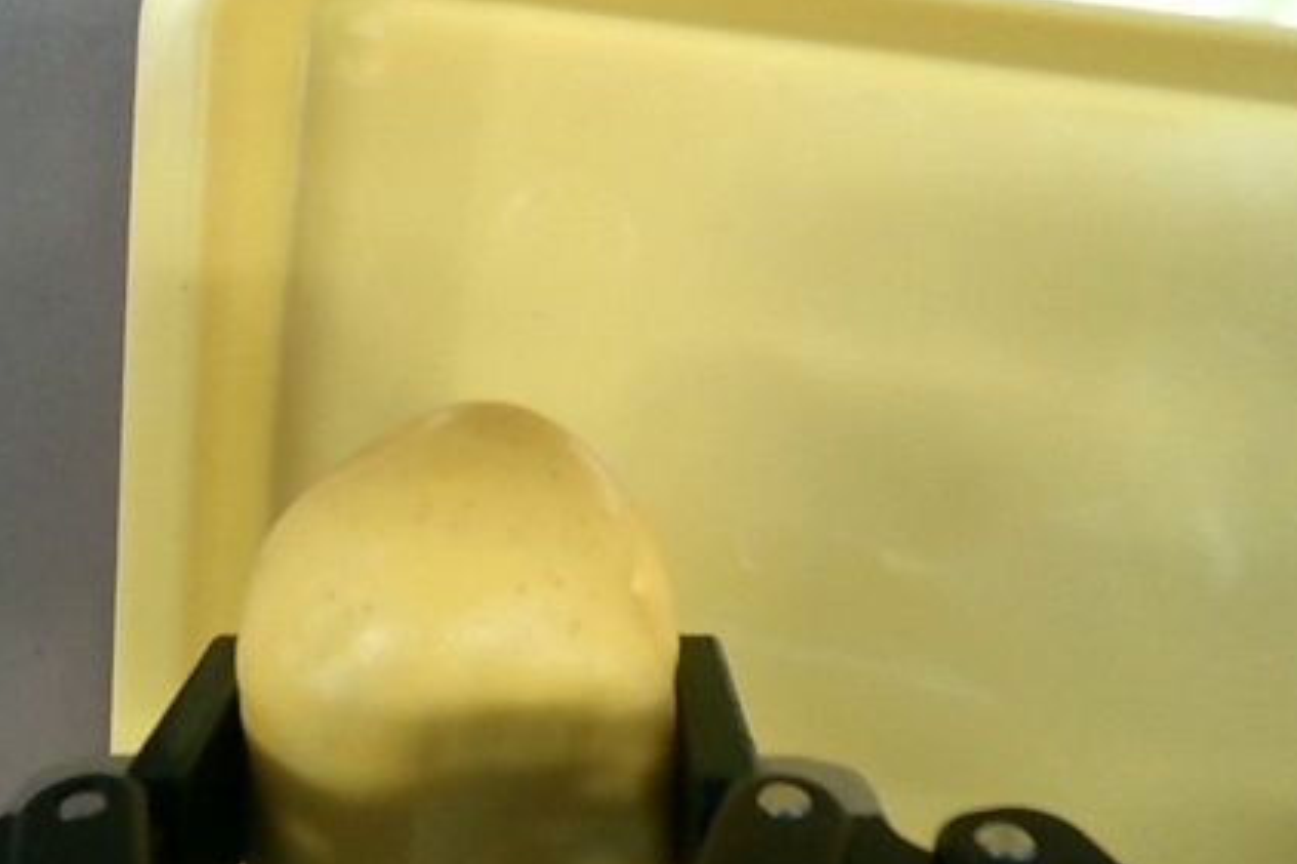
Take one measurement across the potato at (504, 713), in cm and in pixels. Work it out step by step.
Physical span ~ 4.8 cm
Edge pixels: (241, 713), (674, 713)
Span in pixels = 674 - 241 = 433 px
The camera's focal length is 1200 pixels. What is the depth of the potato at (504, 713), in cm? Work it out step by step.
Depth = focal length * physical span / span in pixels = 1200 * 4.8 / 433 = 13.3 cm
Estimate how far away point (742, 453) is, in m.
0.260
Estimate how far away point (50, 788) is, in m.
0.117
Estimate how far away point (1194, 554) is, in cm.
25.4
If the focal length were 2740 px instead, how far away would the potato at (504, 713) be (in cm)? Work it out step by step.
Depth = focal length * physical span / span in pixels = 2740 * 4.8 / 433 = 30.4 cm
